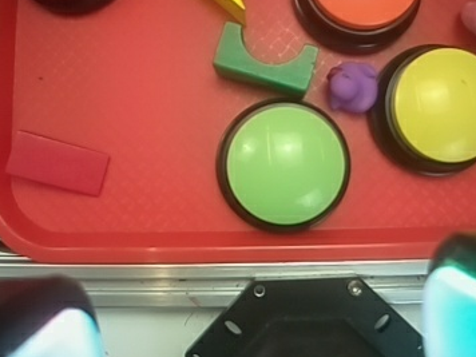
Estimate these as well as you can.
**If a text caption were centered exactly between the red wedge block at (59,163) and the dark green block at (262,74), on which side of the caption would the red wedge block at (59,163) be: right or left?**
Left

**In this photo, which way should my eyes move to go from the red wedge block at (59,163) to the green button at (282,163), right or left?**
Right

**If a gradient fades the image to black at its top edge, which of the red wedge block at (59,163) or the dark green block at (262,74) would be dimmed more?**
The dark green block

